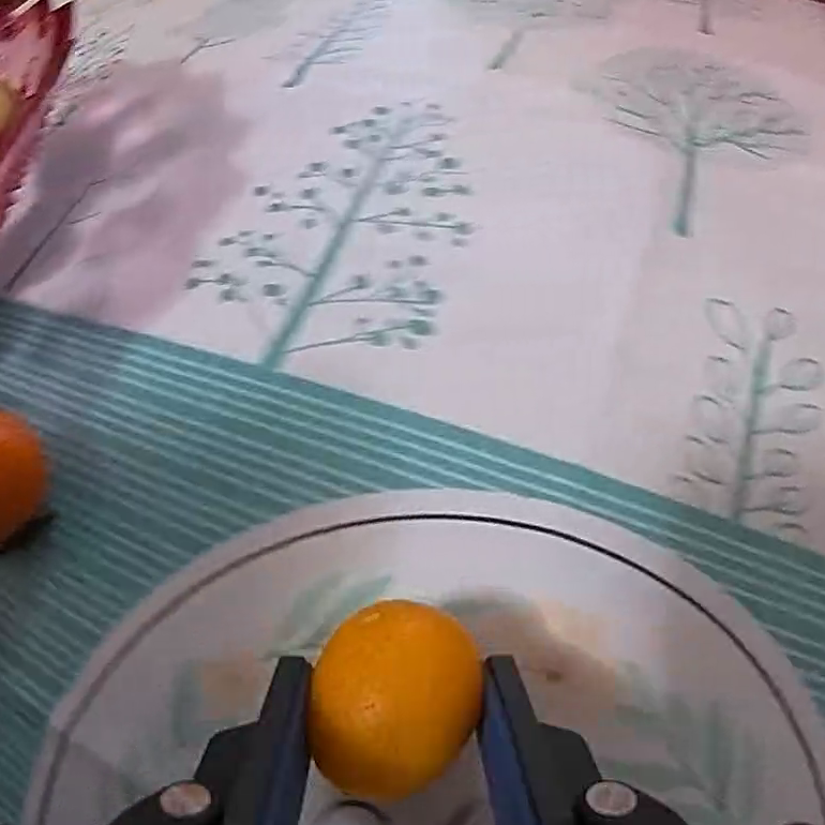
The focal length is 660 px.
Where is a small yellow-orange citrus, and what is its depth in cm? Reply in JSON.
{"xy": [395, 696], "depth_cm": 10.3}
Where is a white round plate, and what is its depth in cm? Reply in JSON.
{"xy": [736, 625], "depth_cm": 13.2}
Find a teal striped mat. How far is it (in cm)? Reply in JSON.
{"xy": [200, 432], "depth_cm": 17.1}
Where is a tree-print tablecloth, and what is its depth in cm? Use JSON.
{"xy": [608, 196], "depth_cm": 18.4}
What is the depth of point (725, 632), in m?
0.132
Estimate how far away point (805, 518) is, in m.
0.139
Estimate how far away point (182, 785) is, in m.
0.081
